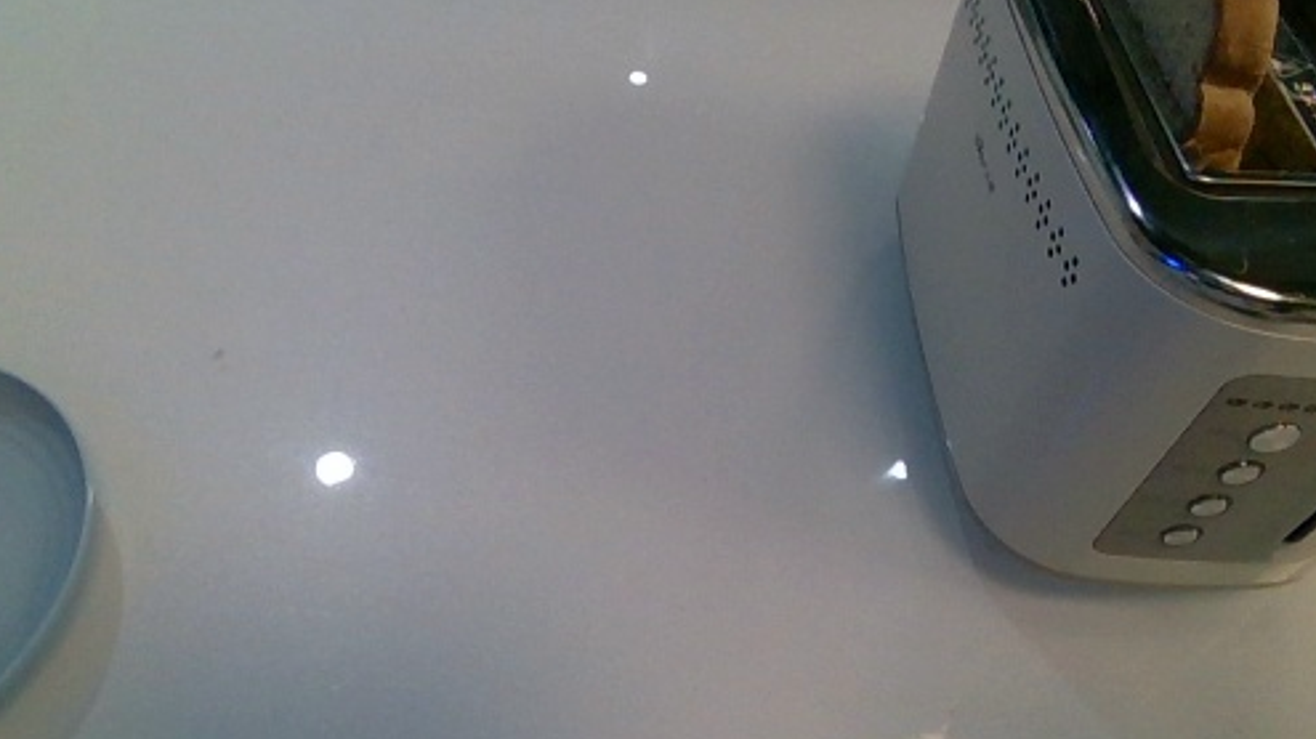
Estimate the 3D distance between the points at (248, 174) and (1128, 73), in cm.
46.0
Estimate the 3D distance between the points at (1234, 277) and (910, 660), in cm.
20.2
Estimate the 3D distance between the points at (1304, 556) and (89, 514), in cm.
48.7
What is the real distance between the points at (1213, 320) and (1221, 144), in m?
0.068
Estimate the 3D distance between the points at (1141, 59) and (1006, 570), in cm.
20.3
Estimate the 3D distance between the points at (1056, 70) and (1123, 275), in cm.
9.0
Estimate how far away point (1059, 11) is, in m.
0.383
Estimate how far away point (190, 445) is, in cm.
48.7
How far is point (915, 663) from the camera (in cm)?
42.8
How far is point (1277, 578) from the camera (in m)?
0.407
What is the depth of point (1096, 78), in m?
0.355
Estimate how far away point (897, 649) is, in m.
0.432
